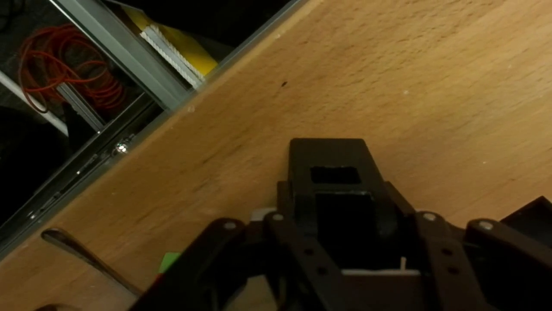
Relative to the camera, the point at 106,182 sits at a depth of 0.216 metres.
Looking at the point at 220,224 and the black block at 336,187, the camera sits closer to the point at 220,224.
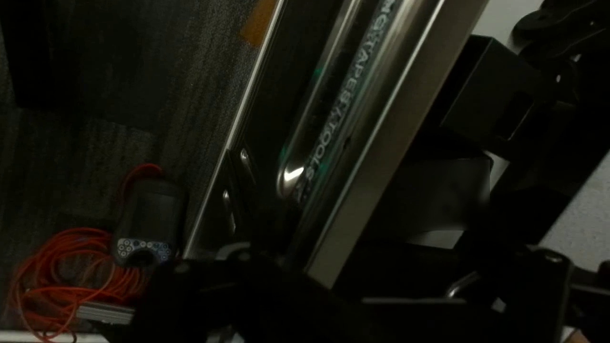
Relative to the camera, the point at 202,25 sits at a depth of 0.899 metres.
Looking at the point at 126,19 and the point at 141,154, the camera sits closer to the point at 126,19.
